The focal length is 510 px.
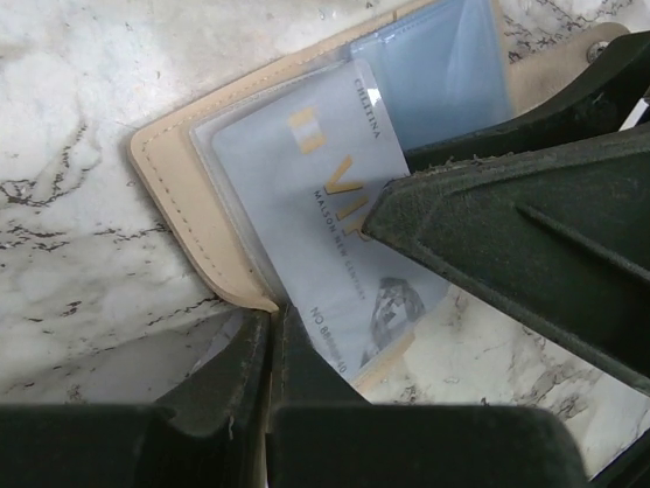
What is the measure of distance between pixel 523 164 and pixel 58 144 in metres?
0.10

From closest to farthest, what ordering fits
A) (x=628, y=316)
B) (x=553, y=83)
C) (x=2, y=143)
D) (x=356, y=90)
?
(x=2, y=143) < (x=628, y=316) < (x=356, y=90) < (x=553, y=83)

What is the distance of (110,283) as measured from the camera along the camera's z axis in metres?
0.12

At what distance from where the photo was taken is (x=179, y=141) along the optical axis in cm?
12.6

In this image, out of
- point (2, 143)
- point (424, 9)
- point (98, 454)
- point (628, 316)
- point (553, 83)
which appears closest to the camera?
point (98, 454)

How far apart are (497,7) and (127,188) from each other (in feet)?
0.56

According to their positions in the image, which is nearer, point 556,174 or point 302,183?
point 556,174

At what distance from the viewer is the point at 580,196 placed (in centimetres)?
12.1

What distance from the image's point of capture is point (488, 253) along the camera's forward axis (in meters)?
0.12

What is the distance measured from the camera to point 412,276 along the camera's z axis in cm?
17.1

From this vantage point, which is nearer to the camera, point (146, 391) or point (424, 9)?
point (146, 391)

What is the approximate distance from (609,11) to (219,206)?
0.862 feet

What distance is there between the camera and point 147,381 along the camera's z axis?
0.427 feet

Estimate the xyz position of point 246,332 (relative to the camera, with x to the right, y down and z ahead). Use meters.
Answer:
(-0.018, 0.021, 0.117)

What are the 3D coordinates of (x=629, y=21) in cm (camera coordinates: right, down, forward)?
(17.6, -12.9, 30.2)

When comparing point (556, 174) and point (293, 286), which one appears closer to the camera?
point (556, 174)

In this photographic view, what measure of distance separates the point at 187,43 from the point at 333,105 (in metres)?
0.04

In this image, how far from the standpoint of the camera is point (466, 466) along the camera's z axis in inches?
1.25

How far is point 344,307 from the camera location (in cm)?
15.7

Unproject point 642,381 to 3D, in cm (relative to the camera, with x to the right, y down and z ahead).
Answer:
(7.5, 3.3, 12.3)

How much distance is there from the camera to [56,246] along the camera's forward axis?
0.11 m
